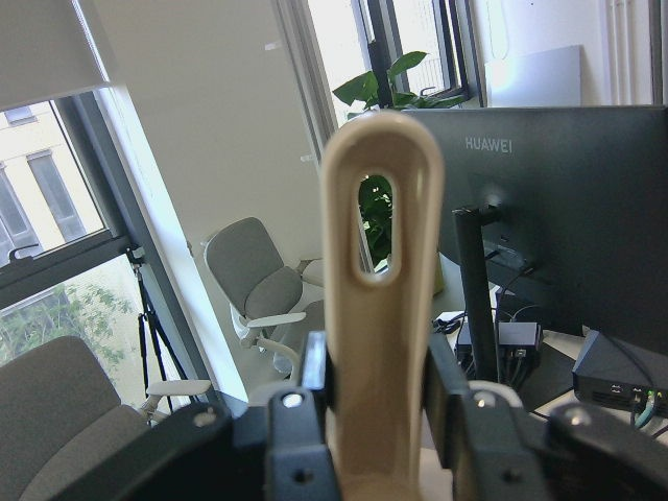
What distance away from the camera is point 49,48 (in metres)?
1.45

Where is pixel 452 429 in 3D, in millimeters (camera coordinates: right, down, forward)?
(28, 44, 118)

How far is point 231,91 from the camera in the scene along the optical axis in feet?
5.93

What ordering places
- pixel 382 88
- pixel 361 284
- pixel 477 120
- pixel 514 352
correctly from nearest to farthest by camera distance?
pixel 361 284, pixel 477 120, pixel 514 352, pixel 382 88

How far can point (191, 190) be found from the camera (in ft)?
5.69

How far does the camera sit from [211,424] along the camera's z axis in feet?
0.33

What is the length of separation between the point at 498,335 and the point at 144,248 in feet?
4.78

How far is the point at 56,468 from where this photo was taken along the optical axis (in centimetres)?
109.1

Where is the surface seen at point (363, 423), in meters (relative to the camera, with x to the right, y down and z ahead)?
(0.008, 0.056, 0.156)

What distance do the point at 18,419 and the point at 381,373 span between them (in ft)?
4.04

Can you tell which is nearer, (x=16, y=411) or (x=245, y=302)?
(x=16, y=411)

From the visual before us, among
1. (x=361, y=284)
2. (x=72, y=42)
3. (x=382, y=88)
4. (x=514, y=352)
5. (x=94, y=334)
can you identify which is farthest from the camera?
(x=382, y=88)

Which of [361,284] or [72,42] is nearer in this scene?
[361,284]

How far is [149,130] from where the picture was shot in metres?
1.62

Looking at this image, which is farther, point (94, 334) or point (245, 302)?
point (94, 334)

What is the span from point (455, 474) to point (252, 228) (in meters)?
1.80

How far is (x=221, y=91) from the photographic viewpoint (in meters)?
1.78

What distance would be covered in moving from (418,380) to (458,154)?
706 millimetres

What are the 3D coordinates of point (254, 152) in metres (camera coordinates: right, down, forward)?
(-0.331, -0.378, 1.896)

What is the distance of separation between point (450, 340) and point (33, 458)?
3.149ft

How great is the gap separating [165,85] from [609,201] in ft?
4.88

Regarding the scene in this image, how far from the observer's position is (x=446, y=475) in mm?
178

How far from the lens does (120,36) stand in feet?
5.06
